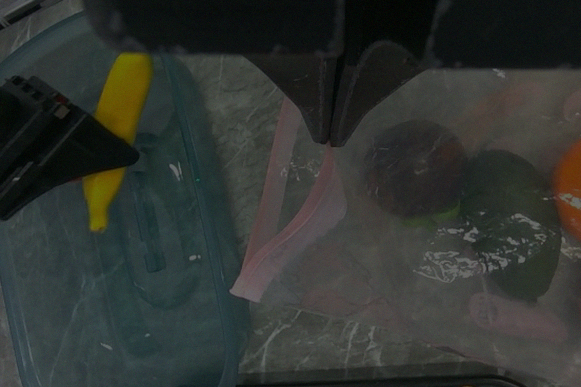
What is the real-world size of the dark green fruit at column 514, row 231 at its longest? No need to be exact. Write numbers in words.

Ten centimetres.

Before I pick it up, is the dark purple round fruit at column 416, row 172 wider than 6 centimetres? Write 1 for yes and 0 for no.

1

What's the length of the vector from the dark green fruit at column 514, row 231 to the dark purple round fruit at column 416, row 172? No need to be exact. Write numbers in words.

Eight centimetres.

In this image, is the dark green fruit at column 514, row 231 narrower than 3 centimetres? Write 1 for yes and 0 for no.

0

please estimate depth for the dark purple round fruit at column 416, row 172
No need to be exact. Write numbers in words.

Thirty-one centimetres.

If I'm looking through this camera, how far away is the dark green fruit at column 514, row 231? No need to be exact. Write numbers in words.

Twenty-eight centimetres.

